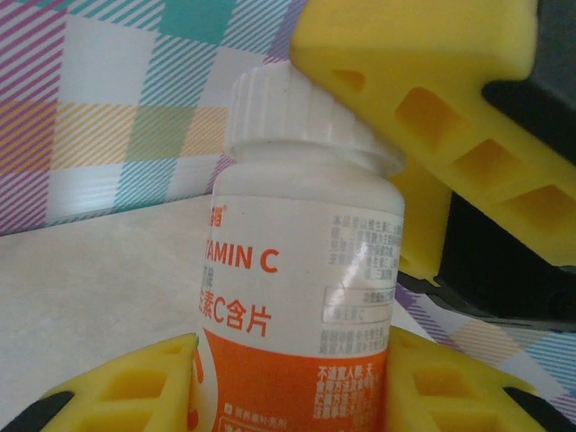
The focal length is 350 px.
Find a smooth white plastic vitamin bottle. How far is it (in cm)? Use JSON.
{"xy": [302, 247], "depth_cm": 6.9}
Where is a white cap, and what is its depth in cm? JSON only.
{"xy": [276, 105], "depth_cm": 7.2}
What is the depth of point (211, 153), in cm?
57.9
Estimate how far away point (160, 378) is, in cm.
6.9
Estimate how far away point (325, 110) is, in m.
0.070
